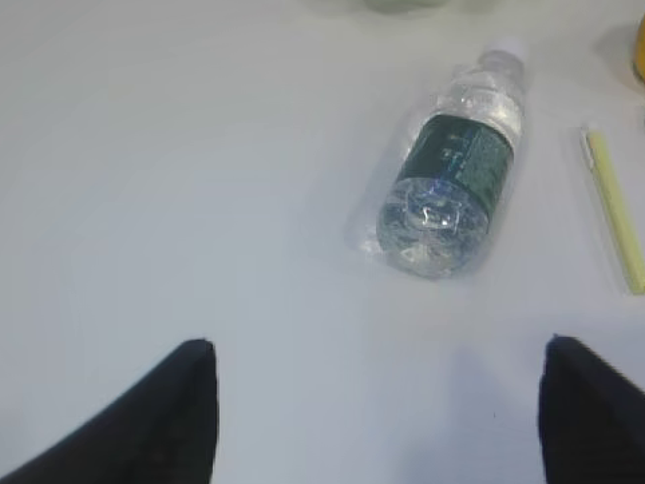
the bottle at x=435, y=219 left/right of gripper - right
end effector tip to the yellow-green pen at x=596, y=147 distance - 35.6 cm
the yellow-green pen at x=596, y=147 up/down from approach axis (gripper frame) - down by 4.3 cm
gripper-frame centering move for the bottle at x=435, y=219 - right by 3.4 cm / down by 5.7 cm
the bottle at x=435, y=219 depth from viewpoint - 35.1 cm
